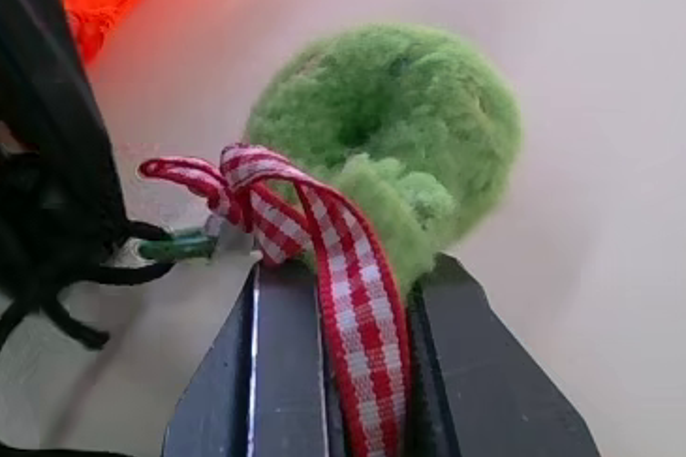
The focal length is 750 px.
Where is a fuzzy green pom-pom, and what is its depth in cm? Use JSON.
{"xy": [405, 123], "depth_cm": 9.7}
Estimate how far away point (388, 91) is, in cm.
9.8
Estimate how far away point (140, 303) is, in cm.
12.2
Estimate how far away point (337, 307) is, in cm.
7.0
